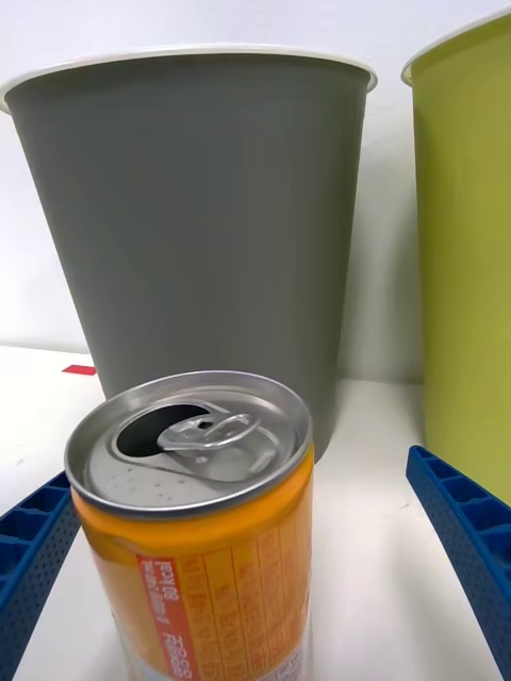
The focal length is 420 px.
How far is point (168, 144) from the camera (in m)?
0.170
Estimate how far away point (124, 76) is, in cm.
15.9
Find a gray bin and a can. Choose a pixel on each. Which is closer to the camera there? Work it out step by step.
Gray bin: at (165, 216), depth ≈ 18.5 cm
Can: at (197, 524), depth ≈ 6.8 cm
Compare the depths: 6.8 < 18.5
Closer: can
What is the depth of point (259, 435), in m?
0.086
